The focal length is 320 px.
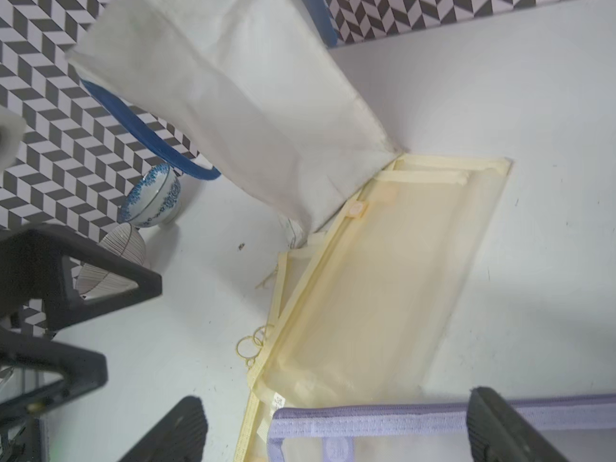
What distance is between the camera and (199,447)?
88 mm

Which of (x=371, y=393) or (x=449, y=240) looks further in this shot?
(x=449, y=240)

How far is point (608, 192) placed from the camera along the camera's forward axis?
20.9cm

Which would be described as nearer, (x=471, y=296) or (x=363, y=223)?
(x=471, y=296)

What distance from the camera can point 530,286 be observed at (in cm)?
20.5

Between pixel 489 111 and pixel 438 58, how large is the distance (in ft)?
0.44

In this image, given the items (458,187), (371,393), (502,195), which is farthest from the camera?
(458,187)

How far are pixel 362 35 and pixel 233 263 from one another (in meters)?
0.42

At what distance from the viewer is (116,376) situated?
0.40 m

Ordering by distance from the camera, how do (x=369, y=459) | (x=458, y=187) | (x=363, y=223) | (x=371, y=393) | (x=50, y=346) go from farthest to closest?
1. (x=363, y=223)
2. (x=458, y=187)
3. (x=371, y=393)
4. (x=369, y=459)
5. (x=50, y=346)

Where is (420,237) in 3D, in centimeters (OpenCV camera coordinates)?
(9.6, 0.6, 26.9)

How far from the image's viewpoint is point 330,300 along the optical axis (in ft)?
0.94

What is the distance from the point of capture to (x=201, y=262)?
435mm

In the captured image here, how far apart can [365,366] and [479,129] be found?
0.23 meters

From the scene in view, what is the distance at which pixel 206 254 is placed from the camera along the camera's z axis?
17.29 inches

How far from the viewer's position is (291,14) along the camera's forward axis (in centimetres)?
23.0

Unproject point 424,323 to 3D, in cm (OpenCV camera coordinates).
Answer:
(8.4, 6.2, 22.9)

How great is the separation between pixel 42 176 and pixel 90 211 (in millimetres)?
88

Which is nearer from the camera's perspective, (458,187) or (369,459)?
(369,459)

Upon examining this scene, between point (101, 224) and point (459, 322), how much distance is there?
25.70 inches

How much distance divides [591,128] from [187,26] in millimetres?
308

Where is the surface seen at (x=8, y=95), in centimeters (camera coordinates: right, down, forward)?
(-45.5, -19.2, 49.6)

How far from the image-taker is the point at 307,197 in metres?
0.32
